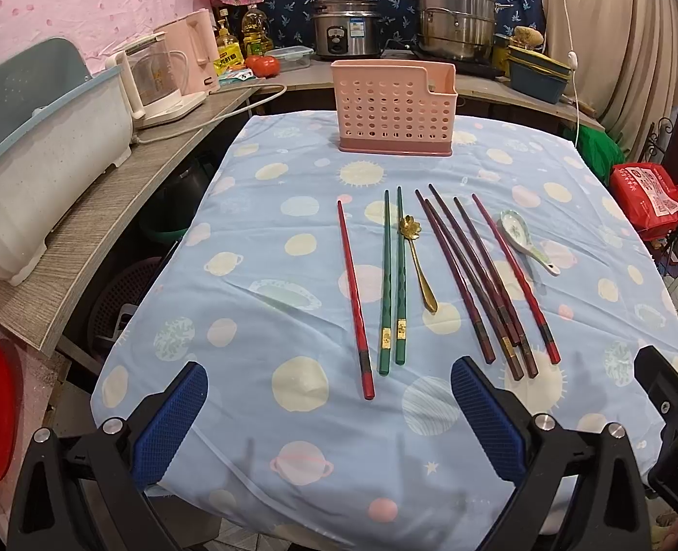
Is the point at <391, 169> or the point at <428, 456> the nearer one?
the point at <428, 456>
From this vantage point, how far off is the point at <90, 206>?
approx. 12.9 inches
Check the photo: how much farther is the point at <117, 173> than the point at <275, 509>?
approx. 8.9 inches
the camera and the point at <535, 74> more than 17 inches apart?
yes
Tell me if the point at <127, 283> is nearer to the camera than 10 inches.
no
